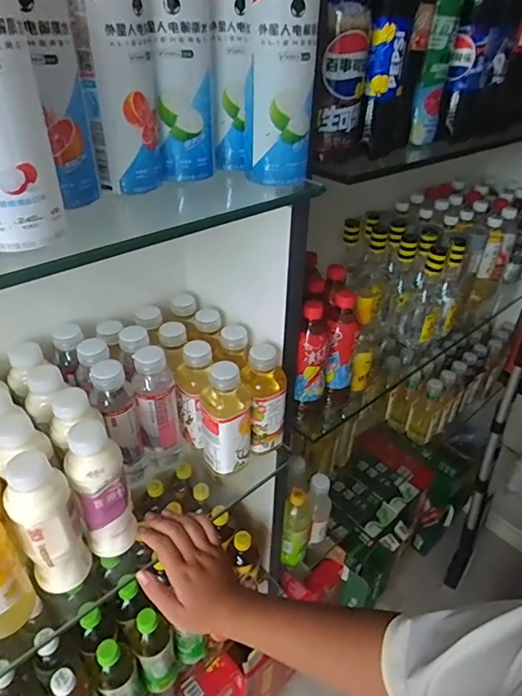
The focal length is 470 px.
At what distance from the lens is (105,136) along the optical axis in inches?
16.49

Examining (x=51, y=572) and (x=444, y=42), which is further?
(x=444, y=42)

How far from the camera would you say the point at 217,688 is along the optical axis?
105.7 cm

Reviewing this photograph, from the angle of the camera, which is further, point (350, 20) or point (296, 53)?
point (350, 20)

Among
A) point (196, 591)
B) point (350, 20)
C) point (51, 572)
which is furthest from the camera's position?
point (196, 591)

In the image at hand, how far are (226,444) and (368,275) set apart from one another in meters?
0.60

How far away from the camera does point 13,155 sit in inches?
12.03

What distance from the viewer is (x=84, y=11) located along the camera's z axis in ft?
1.20

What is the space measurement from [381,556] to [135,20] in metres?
1.50

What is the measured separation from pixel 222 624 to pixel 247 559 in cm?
29.6

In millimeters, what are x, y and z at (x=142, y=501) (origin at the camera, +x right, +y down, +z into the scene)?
(-256, 332, 1004)

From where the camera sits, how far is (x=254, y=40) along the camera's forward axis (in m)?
0.42

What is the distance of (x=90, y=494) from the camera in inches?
20.34

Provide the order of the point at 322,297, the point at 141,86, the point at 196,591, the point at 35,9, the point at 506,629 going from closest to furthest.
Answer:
the point at 35,9, the point at 506,629, the point at 141,86, the point at 196,591, the point at 322,297

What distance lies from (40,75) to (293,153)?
233mm

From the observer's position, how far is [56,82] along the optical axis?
0.36 m

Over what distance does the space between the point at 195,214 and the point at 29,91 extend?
23.1 centimetres

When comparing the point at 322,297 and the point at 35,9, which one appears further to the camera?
the point at 322,297

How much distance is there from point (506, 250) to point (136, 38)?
1.05 metres

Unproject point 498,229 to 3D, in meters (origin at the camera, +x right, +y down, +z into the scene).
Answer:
(0.561, -0.279, 1.101)

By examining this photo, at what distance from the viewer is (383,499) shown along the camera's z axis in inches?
57.65

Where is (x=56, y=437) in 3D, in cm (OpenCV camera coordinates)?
(-24.3, 10.6, 55.2)

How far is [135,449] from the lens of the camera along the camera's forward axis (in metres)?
0.65
